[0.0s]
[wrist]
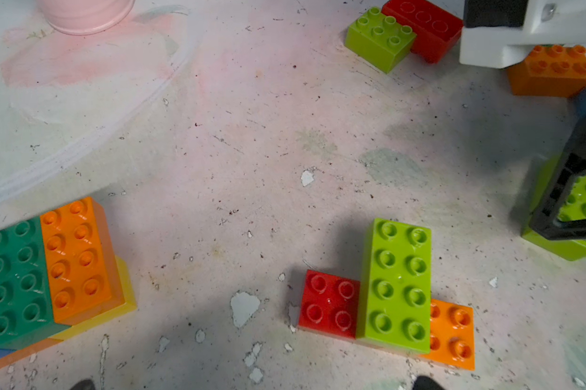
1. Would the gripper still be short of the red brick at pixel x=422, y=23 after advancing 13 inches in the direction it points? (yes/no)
No.
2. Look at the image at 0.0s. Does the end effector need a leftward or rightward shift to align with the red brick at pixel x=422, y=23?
right
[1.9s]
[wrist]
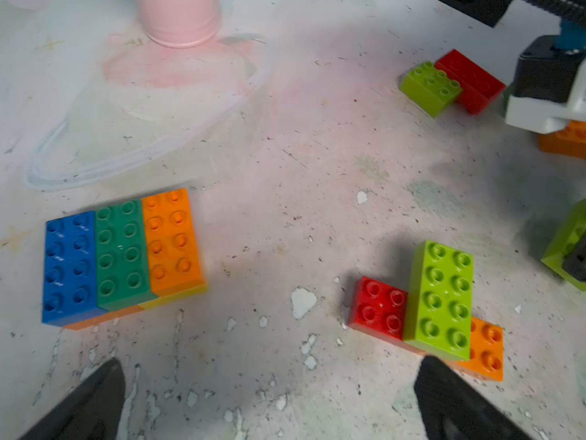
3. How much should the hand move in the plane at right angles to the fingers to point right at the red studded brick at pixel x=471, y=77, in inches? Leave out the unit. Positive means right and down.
(+7.9, -1.8)
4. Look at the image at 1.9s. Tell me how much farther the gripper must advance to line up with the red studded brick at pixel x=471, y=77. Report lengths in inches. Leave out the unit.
10.0
